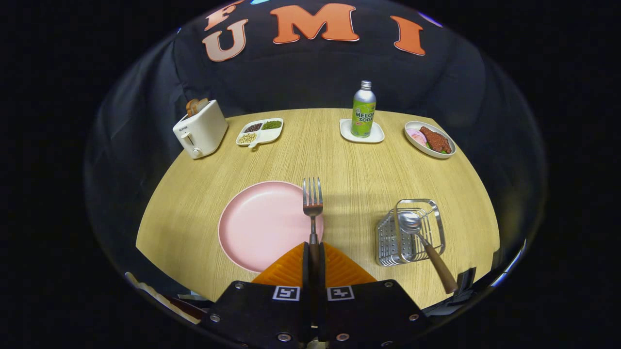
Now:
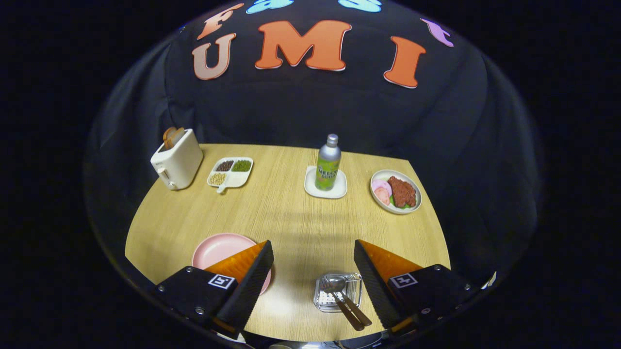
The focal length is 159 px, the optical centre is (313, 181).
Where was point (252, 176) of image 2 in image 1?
[284, 132]
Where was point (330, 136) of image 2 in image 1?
[363, 81]
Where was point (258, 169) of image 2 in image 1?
[289, 126]
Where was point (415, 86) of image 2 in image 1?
[424, 54]
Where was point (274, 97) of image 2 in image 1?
[295, 65]
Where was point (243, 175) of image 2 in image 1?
[274, 131]
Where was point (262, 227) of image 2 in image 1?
[303, 173]
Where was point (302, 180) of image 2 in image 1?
[338, 129]
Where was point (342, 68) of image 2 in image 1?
[356, 39]
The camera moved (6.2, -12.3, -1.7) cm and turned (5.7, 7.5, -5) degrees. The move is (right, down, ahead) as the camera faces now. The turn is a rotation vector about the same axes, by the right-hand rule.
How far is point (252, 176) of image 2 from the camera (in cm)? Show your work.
Match in image 1: (284, 132)
Lens distortion: too large to triangulate
Depth: about 51.0 cm
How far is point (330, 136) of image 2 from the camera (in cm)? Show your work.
Match in image 1: (363, 81)
Lens distortion: too large to triangulate
Depth: about 36.6 cm
